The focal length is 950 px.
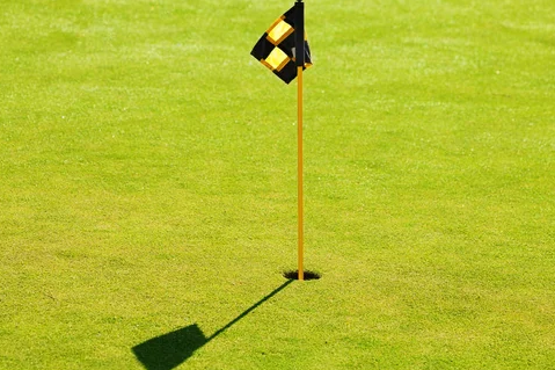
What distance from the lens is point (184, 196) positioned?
43.1 ft

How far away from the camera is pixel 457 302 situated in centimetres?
1049

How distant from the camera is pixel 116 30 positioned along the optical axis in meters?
19.9

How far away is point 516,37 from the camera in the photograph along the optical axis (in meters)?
20.3

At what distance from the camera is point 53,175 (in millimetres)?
13731

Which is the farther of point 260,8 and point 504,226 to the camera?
point 260,8

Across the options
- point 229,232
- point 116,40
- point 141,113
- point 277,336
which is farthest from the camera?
point 116,40

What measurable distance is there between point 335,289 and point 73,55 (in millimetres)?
9877

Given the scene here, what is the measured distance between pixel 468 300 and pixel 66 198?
568 centimetres

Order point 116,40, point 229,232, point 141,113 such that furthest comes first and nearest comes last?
point 116,40 → point 141,113 → point 229,232

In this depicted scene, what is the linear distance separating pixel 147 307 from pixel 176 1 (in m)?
12.6

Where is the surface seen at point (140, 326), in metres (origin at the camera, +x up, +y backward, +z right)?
(-1.46, -9.84, -1.41)

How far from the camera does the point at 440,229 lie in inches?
486

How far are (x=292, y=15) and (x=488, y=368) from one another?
4.30 metres

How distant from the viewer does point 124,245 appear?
11.7 m

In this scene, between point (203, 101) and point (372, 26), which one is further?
point (372, 26)

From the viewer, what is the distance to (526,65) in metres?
18.9

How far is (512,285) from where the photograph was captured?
10921 millimetres

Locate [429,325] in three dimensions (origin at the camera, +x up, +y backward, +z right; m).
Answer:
(-1.48, -9.99, 1.60)

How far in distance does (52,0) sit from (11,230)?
10.4 m

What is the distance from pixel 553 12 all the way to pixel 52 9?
36.8 feet

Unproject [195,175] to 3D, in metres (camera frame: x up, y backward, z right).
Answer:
(0.13, -13.85, -1.19)

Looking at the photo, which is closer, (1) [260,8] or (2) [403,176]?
(2) [403,176]
